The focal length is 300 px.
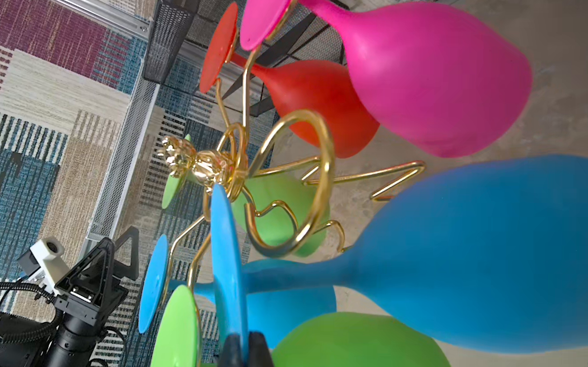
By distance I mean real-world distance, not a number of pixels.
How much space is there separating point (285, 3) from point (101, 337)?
466 millimetres

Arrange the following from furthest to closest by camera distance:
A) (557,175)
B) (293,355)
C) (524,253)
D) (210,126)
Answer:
(210,126)
(293,355)
(557,175)
(524,253)

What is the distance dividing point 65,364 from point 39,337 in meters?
0.051

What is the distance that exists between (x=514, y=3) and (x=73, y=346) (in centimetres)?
68.4

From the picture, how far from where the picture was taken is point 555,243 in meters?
0.122

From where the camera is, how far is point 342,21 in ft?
0.602

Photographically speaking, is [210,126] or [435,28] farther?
[210,126]

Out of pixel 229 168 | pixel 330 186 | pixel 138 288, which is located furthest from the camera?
pixel 138 288

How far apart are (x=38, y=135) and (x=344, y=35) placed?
2.430ft

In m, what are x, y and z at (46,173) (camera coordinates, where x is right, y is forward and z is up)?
(-0.572, 0.611, 0.022)

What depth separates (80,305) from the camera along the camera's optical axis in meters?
0.336

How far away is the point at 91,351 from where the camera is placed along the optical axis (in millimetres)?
390

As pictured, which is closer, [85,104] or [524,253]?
[524,253]

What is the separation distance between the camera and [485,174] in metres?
0.144

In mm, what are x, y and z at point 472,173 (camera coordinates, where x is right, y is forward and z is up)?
(75, 146, 4)

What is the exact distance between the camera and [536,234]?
0.404 feet

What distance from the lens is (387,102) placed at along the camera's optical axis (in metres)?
0.203

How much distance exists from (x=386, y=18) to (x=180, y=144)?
14.1cm

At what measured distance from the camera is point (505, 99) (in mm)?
208

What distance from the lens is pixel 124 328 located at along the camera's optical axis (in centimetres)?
69.8

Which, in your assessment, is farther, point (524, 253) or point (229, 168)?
point (229, 168)

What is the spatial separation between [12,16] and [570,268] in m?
0.943

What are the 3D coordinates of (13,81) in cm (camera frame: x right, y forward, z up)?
(-63.0, 58.0, 21.7)
